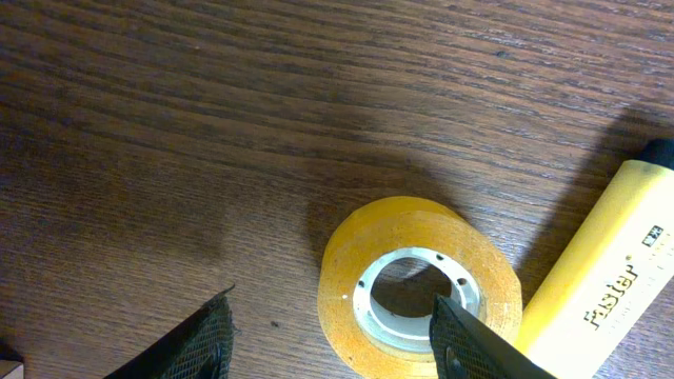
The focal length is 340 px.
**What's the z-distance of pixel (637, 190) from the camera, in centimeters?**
9.2 cm, roughly.

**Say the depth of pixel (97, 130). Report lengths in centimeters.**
It's 10.8 cm away.

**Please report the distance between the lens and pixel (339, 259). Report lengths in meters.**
About 0.094 m from the camera.

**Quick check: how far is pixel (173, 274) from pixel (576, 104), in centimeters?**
It comes to 14.0 cm.

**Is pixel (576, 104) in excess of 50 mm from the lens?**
Yes.

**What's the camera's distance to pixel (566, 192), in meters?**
Close to 0.106 m.

